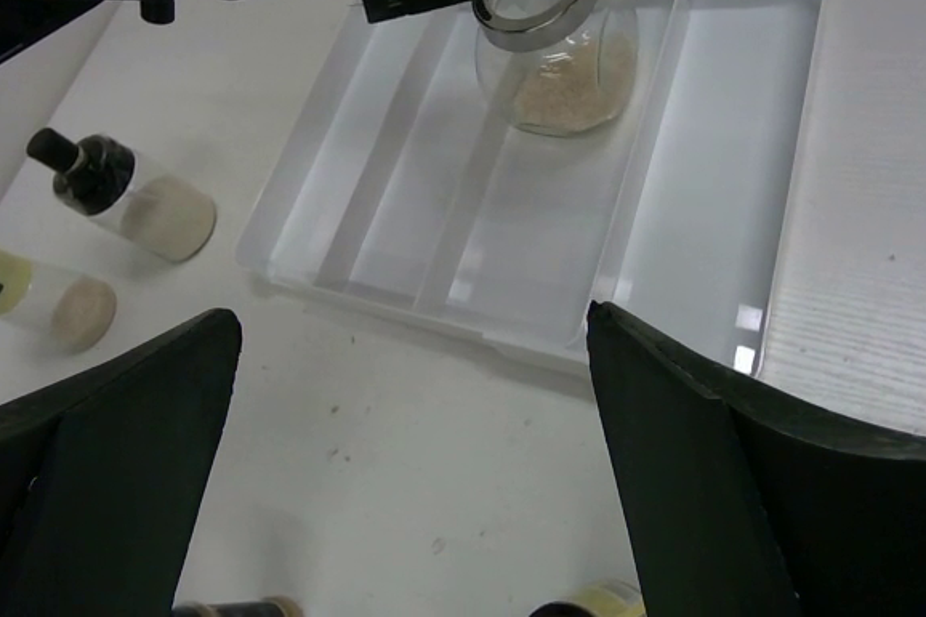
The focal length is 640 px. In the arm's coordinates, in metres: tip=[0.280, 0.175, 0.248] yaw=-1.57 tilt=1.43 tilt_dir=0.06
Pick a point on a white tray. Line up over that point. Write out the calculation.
White tray: pixel (407, 207)
Spot straight below the gripper: (608, 478)
Offset right in the picture ~ -0.110 m
Offset up in the picture ~ 0.190 m
Picture right, in the arm's axes = (cos(yaw), sin(yaw)) = (cos(-1.57), sin(-1.57)) = (0.001, -1.000)
Picture up, in the arm's axes = (-sin(yaw), cos(yaw)) = (1.000, 0.001)
Move = offset right * picture right + offset up * picture up = -0.110 * (0.001, -1.000) + 0.190 * (1.000, 0.001) = (0.190, 0.110) m
New position = tip + move = (0.280, 0.175) + (0.190, 0.110) = (0.470, 0.285) m
Distance to move = sqrt(0.190**2 + 0.110**2) = 0.220 m
Already lined up (within 0.02 m)? 0.220 >= 0.02, so no
